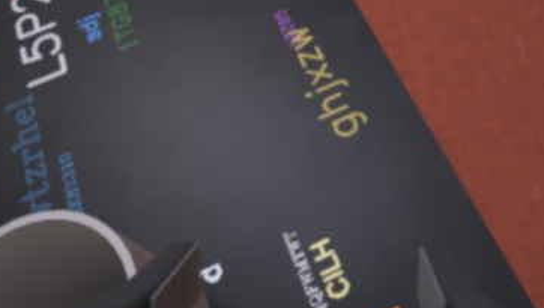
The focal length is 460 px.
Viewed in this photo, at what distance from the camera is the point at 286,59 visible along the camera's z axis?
0.952 ft

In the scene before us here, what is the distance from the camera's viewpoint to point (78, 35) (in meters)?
0.333

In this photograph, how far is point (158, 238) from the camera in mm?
268

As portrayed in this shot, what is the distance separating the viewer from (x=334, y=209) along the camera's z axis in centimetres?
25.0

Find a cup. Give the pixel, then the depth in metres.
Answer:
(23, 290), 0.202 metres

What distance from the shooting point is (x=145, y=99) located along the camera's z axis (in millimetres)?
303

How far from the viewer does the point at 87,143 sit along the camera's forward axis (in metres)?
0.301
